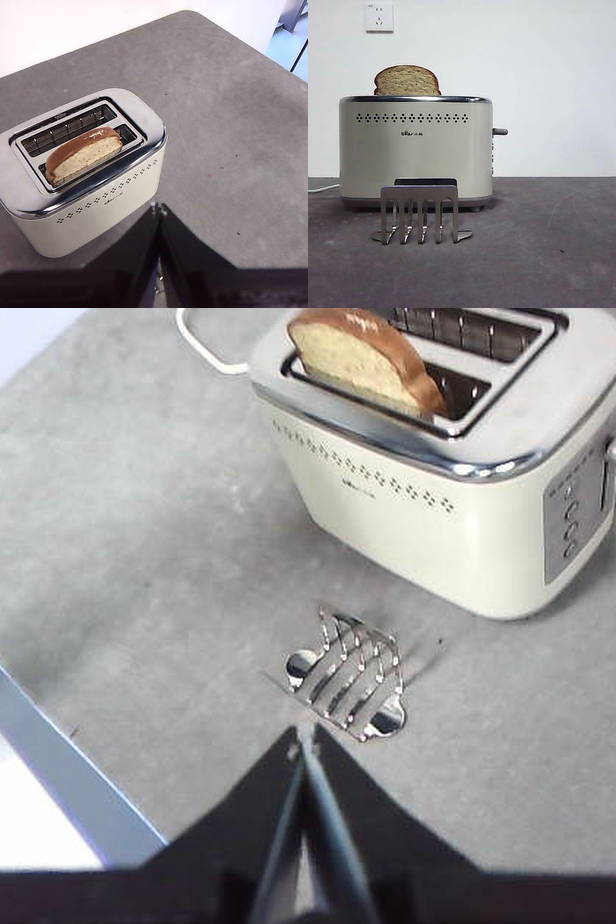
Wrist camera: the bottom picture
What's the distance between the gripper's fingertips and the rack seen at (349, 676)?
41.0 cm
